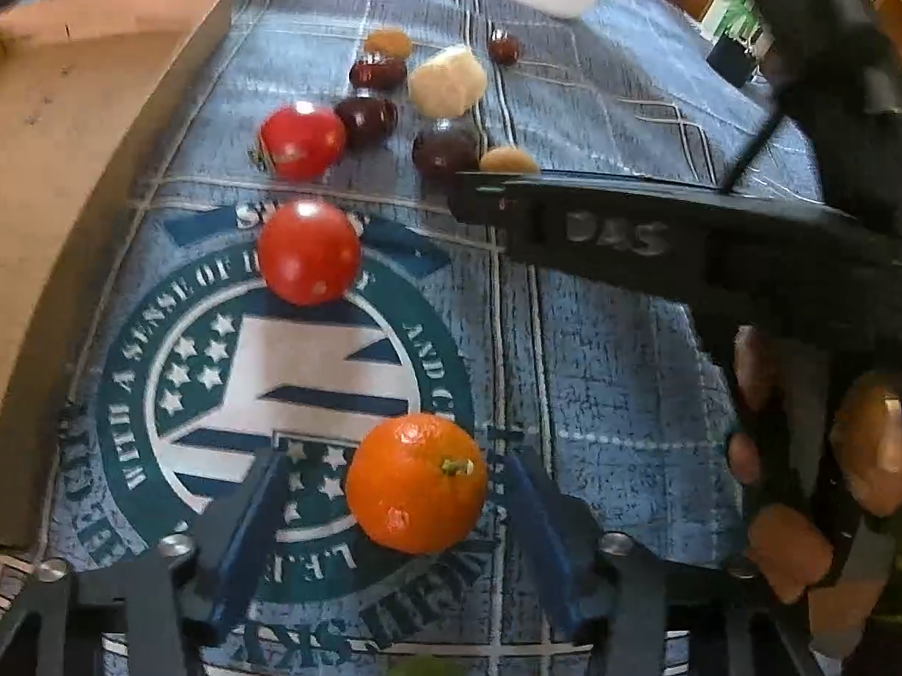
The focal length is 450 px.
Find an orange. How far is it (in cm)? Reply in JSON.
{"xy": [415, 485], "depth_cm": 10.0}
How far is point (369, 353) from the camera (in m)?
0.142
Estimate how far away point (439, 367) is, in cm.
14.4
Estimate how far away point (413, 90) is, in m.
0.194
